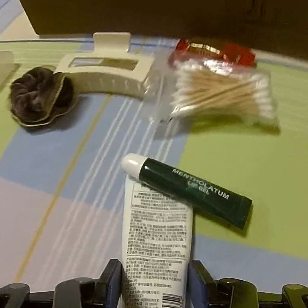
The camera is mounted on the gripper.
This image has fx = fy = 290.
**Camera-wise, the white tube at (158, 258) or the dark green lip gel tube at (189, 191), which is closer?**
white tube

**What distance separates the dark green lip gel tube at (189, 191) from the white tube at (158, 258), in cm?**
4.3

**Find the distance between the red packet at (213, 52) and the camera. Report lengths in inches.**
8.3

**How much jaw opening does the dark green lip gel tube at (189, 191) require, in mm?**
16

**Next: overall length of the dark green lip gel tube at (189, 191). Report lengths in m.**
0.080

